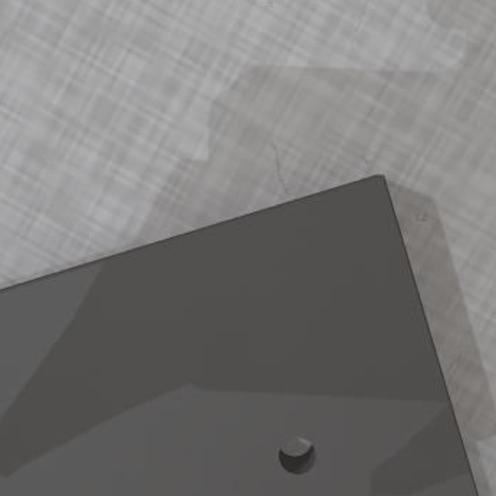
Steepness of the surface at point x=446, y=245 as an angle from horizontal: 0°
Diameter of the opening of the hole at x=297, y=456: 8 mm
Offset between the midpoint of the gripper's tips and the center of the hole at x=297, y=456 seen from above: 32 mm
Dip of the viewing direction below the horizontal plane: 84°
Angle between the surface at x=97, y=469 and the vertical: 90°
